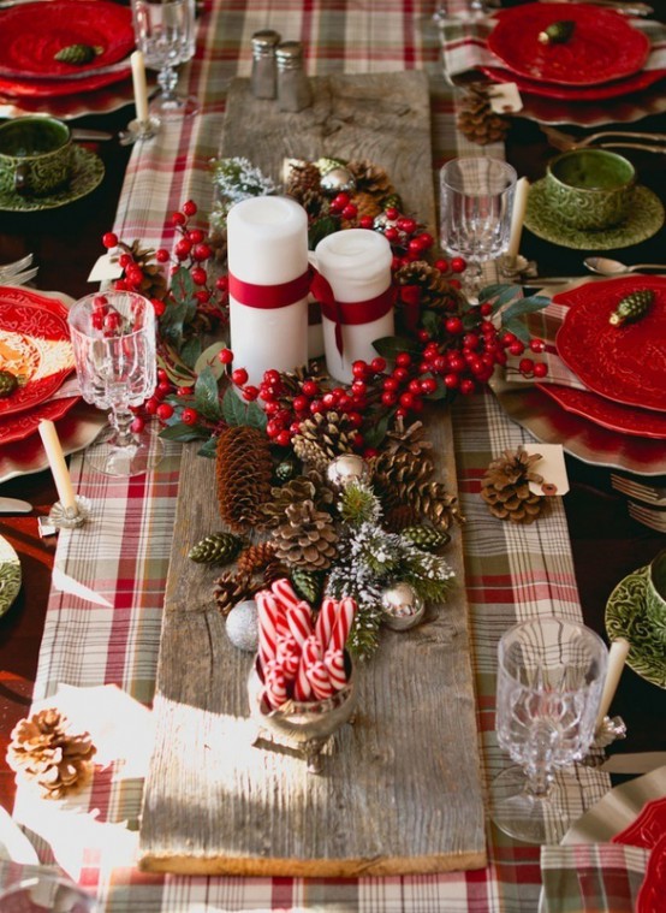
Relative to the camera, the white pillar candle at (268, 266) sits at a depth of 1.7 m.
The small pinecone at (243, 474) sits 1.7 m from the camera.
In camera coordinates, the green glass saucer at (602, 237) has a depth of 2.1 m.
Measured from the camera, the closer of the spot at (547, 561) and the wine glass at (543, 721) is the wine glass at (543, 721).
Looking through the camera, the spot at (53, 378) is about 1.8 m away.
The wine glass at (543, 721) and the white pillar candle at (268, 266) sit about 0.5 m from each other.
The spot at (136, 753) lies at roughly 1.5 m from the camera.
From the viewpoint of this photo, the spot at (323, 557) is 1.6 m away.
